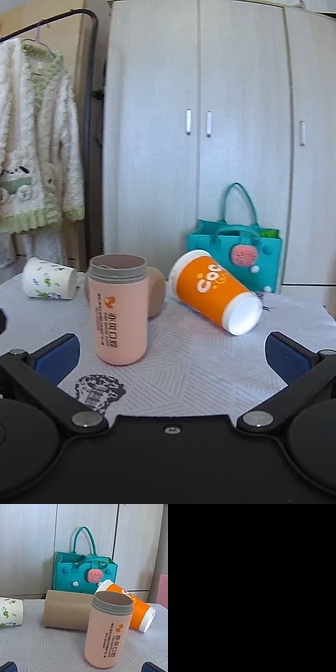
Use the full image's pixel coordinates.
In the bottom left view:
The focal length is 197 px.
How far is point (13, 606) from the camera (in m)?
0.372
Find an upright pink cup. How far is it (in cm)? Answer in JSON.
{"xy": [108, 634], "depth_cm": 27.2}
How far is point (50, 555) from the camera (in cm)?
98.6
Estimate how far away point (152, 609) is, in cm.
41.1
